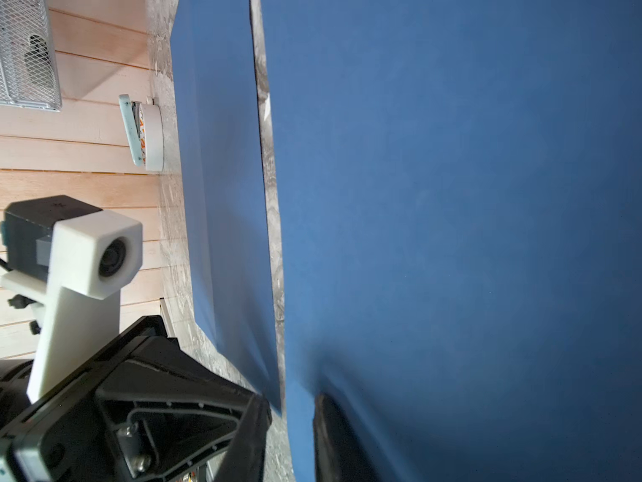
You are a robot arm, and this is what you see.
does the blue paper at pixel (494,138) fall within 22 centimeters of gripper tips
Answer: yes
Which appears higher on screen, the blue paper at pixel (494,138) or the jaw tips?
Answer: the blue paper at pixel (494,138)
